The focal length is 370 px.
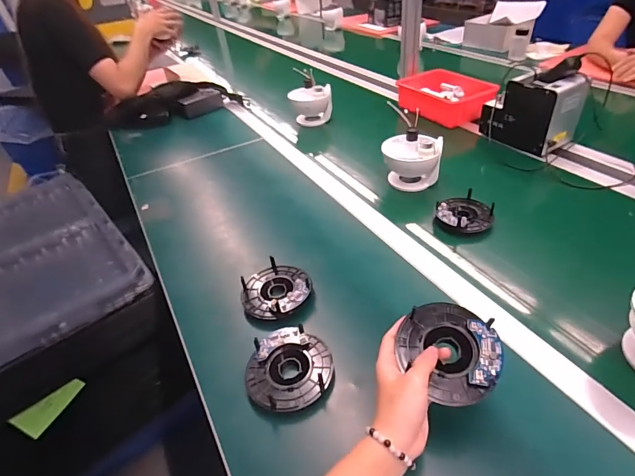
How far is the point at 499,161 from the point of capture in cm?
87.3

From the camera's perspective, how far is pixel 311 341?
0.471 metres

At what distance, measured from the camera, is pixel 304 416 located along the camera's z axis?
0.426 meters

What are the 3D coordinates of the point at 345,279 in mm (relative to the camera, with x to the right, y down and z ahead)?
(56, 77, 689)

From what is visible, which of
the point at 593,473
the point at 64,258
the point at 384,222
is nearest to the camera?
the point at 593,473

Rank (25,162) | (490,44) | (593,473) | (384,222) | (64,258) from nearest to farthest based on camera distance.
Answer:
1. (593,473)
2. (384,222)
3. (64,258)
4. (490,44)
5. (25,162)

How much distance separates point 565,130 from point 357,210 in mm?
526

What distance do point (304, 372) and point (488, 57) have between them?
5.185ft

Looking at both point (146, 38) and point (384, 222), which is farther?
point (146, 38)

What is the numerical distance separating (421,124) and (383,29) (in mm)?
1330

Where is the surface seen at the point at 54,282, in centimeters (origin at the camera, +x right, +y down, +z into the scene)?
(-50.4, 8.5, 75.7)

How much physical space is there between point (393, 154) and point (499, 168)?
33.0 cm

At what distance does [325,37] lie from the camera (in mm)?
2543

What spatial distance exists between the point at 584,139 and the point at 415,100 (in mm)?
796

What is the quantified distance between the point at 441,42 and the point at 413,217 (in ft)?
3.807

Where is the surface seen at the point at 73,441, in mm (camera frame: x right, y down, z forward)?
(-475, 400, 766)

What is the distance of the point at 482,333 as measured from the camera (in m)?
0.360

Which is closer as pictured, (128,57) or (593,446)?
(593,446)

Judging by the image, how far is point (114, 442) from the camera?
863mm

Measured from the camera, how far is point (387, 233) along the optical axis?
653 millimetres

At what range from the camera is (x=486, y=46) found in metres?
1.497

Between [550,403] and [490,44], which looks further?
[490,44]

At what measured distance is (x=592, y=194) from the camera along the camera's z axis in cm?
68.5
